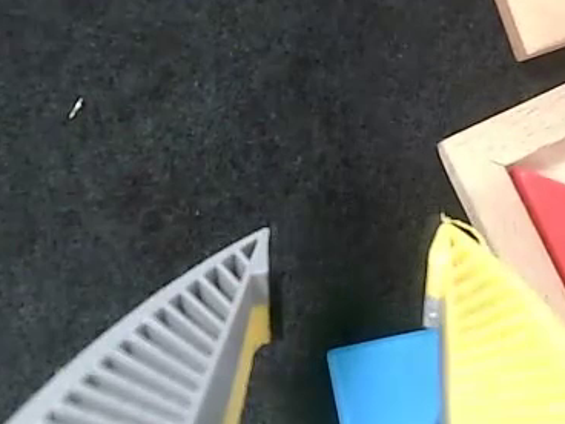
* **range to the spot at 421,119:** 5.8 inches
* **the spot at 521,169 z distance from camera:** 5.3 inches
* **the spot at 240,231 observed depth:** 5.8 inches
